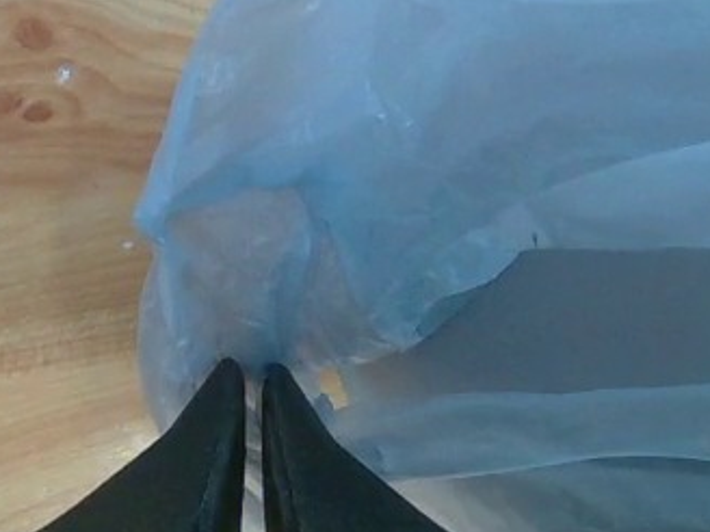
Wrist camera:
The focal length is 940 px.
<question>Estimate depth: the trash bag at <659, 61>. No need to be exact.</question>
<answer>around 8 inches</answer>
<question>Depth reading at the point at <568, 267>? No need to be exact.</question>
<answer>around 8 inches</answer>
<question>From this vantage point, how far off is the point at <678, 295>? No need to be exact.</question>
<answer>around 9 inches</answer>
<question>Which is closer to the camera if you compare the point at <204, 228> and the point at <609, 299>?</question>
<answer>the point at <204, 228></answer>
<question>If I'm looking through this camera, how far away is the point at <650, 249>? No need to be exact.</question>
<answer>around 8 inches</answer>
